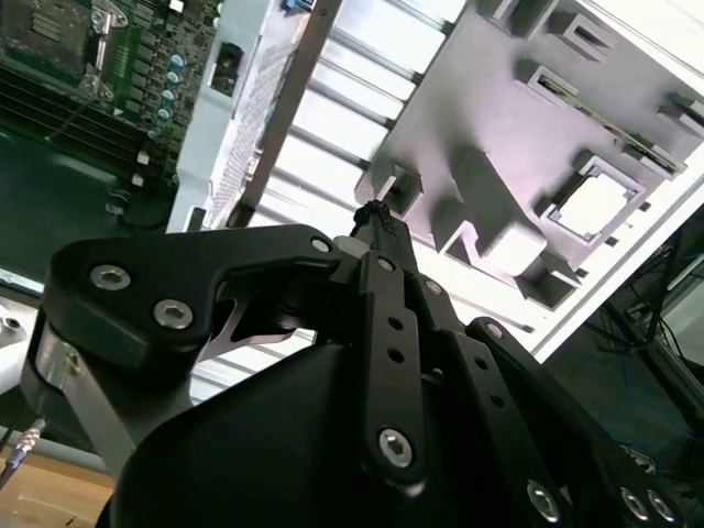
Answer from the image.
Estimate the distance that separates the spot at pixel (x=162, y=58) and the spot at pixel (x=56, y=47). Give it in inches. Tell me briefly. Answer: ~3.0 in
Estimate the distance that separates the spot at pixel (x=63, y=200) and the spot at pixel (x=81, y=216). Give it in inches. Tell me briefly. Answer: ~0.8 in
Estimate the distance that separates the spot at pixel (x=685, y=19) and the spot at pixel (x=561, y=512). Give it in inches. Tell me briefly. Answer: ~14.7 in
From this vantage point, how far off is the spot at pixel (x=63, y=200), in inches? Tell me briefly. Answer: Around 12.4 in.
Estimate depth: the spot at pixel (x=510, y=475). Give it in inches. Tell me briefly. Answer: Roughly 2.7 in.
